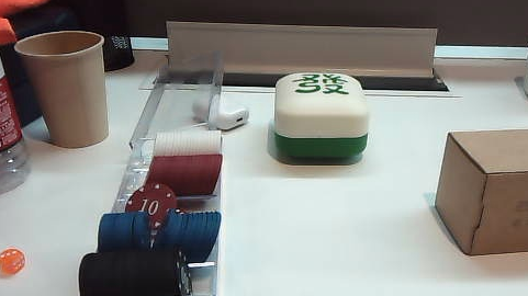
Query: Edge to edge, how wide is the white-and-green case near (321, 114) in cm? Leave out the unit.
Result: 8.4
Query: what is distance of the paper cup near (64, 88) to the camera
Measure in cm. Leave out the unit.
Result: 44.6
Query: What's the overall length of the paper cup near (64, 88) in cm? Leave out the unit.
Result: 11.1
